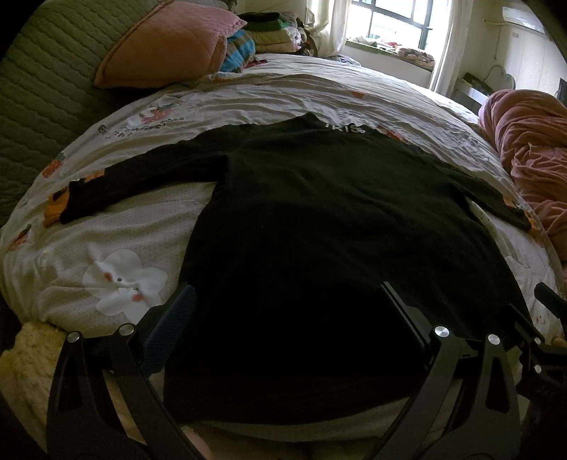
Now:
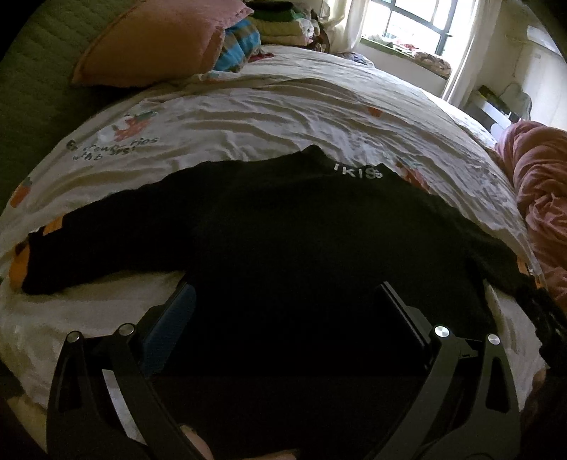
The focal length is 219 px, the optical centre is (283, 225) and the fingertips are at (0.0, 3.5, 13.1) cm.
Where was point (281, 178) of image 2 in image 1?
[285, 132]
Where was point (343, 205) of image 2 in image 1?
[334, 145]
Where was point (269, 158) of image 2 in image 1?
[274, 123]
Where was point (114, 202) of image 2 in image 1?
[153, 153]
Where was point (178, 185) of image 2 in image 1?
[208, 138]
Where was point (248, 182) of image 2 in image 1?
[262, 134]
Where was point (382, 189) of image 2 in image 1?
[366, 139]
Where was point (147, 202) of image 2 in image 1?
[184, 150]
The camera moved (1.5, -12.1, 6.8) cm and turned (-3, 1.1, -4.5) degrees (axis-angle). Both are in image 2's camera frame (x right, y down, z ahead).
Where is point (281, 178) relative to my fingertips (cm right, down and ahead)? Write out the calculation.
In image 1: (285, 132)
Lens distortion: too large to triangulate
Depth ≈ 28.5 cm
Right of the camera = (x - centre x) × depth / focal length = (281 - 283) × 28.5 / 219 = -0.3 cm
Down from the camera = (y - centre y) × depth / focal length = (178 - 225) × 28.5 / 219 = -6.1 cm
Offset = (right, down, depth) - fingertips = (-0.3, -6.1, 28.5) - (0.0, 3.5, 13.1) = (-0.3, -9.6, 15.4) cm
Would the fingertips close on that exact spot? no
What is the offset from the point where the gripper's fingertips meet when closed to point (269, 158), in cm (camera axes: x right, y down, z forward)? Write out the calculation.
In image 1: (274, 123)
Lens distortion: too large to triangulate
Depth ≈ 32.2 cm
Right of the camera ≈ -2.1 cm
Down from the camera ≈ -10.2 cm
Offset = (right, down, depth) - fingertips = (-2.1, -10.2, 32.2) - (0.0, 3.5, 13.1) = (-2.1, -13.7, 19.1) cm
Would the fingertips close on that exact spot? no
